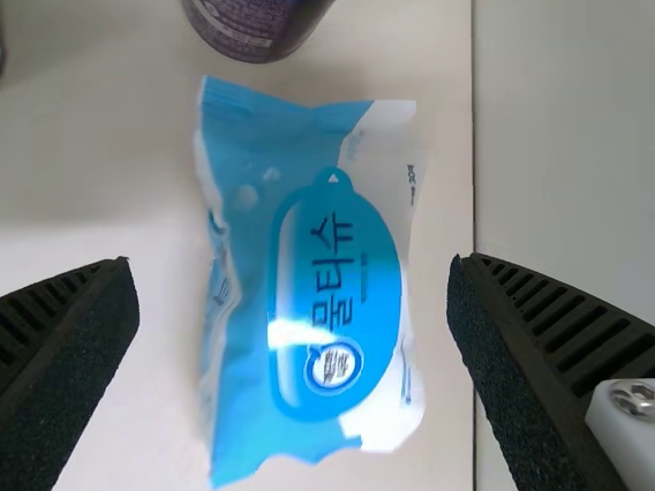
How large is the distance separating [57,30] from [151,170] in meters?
0.059

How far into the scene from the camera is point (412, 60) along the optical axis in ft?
0.694

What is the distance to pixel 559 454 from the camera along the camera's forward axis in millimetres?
63

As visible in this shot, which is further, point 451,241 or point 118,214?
point 451,241

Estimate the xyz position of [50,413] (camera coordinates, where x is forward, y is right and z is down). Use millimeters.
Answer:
(75, -46, 28)

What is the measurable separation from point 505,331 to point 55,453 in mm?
83

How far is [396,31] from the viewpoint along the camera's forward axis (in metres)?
0.208

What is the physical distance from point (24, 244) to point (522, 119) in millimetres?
212

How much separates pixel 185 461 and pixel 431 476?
0.389ft

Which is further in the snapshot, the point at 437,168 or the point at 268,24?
the point at 437,168

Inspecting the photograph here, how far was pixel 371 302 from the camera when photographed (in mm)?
140

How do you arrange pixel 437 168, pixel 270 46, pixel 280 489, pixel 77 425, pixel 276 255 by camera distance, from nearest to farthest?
pixel 77 425
pixel 276 255
pixel 270 46
pixel 280 489
pixel 437 168

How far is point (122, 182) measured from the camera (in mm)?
171

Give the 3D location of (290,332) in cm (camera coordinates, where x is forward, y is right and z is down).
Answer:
(13.4, -1.1, 2.6)

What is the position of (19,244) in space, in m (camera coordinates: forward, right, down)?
(0.160, -0.110, 0.000)

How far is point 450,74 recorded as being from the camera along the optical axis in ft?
0.718

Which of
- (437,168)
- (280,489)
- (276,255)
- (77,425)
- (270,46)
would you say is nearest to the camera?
(77,425)

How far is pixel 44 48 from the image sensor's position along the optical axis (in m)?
0.160

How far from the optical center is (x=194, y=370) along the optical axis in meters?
0.182

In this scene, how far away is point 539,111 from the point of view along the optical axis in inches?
7.89

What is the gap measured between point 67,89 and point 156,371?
0.365 ft

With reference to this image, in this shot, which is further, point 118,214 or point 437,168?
point 437,168

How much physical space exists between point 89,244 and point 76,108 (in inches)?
1.99
